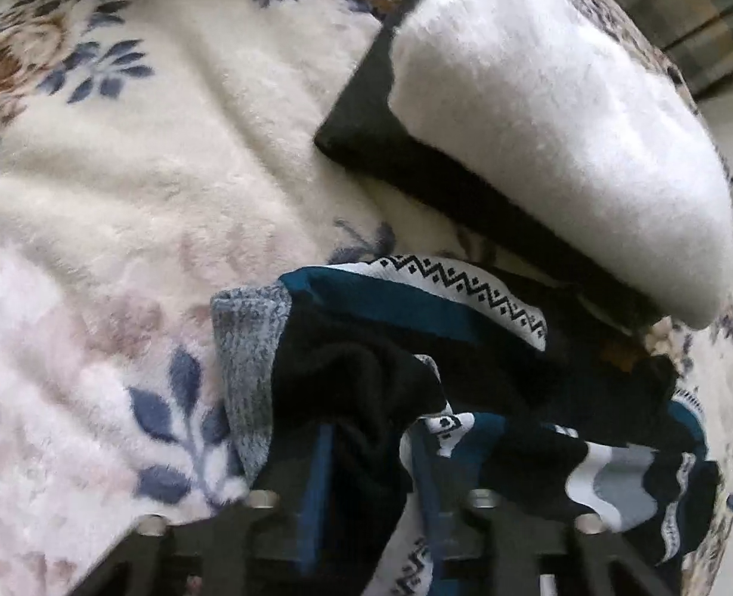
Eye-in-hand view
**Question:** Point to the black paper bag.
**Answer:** I don't see a black paper bag.

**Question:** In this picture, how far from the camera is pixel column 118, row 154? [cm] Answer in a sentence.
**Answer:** Measured from the camera, pixel column 118, row 154 is 12.8 centimetres away.

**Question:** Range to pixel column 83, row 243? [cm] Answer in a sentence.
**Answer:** From where the picture was taken, pixel column 83, row 243 is about 11.7 centimetres away.

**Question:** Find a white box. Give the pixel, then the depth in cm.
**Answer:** I don't see any white box in this image.

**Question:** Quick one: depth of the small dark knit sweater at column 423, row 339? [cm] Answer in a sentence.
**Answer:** In camera coordinates, the small dark knit sweater at column 423, row 339 has a depth of 14.8 centimetres.

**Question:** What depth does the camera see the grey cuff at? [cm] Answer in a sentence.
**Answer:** The distance between the lens and the grey cuff is 11.9 centimetres.

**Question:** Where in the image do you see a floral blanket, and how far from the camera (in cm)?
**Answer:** column 65, row 226, 11.5 centimetres

